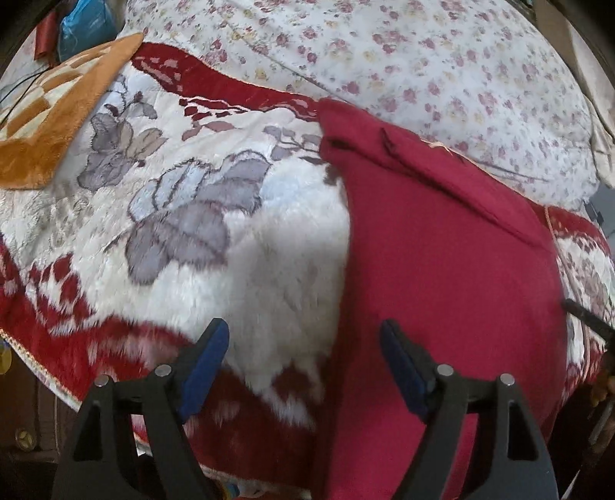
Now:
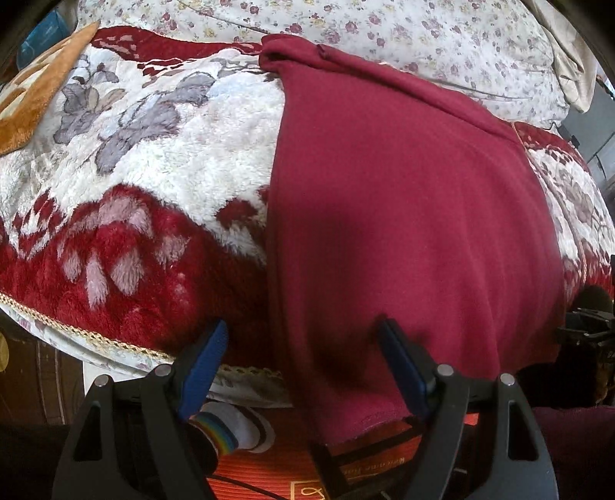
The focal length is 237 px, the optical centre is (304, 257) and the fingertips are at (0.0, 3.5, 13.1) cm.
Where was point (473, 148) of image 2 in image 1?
[512, 277]
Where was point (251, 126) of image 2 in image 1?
[313, 271]
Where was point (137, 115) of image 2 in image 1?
[175, 200]
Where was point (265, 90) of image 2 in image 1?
[328, 205]
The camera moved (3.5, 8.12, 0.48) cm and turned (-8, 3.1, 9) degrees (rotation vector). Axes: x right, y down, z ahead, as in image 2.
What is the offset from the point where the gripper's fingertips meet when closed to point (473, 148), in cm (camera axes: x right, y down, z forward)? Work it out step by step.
Same point in image 1: (512, 277)
Lens distortion: too large to triangulate
Depth by eye ≈ 18.7 cm
Right of the camera ≈ 18.3 cm
Down from the camera ≈ -11.9 cm
From the fingertips = (right, down, depth) - fingertips = (18.3, -11.9, 18.7) - (0.0, 3.5, 13.1) = (18.3, -15.4, 5.6) cm
Between the fingers? no
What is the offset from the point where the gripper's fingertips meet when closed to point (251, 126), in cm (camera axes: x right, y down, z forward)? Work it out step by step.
Same point in image 1: (313, 271)
Lens distortion: too large to triangulate
Depth by eye ≈ 14.9 cm
Right of the camera ≈ -3.8 cm
Down from the camera ≈ -9.5 cm
From the fingertips = (right, down, depth) - fingertips = (-3.8, -9.5, 14.9) - (0.0, 3.5, 13.1) = (-3.8, -13.0, 1.8) cm
Between the fingers? no
